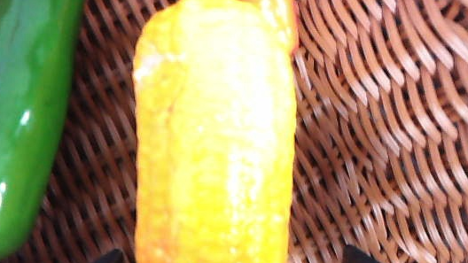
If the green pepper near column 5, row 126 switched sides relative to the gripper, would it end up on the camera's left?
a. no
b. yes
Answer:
a. no
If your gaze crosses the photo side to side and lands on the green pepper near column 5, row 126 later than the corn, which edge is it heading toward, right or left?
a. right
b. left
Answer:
b. left
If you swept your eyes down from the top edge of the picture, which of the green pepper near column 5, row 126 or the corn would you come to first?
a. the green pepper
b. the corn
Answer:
a. the green pepper
